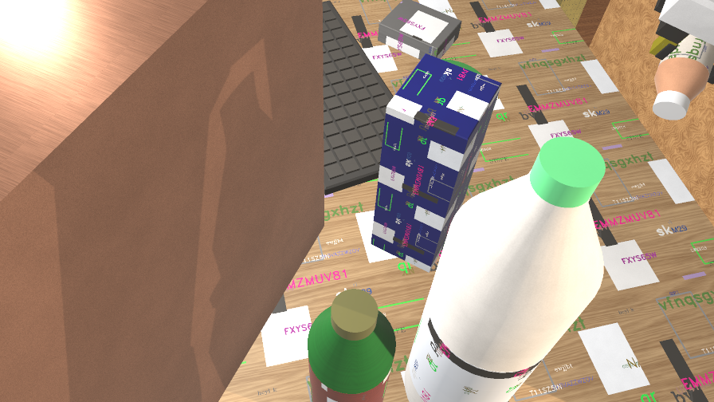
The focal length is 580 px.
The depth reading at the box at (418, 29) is 30 in.
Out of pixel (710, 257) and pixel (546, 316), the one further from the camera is pixel (710, 257).
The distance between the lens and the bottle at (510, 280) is 12 in.
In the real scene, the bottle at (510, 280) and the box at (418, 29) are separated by 21 in, point to point.
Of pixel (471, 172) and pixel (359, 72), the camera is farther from pixel (359, 72).
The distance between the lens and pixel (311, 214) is 22 in.
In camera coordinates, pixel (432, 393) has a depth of 18 in.
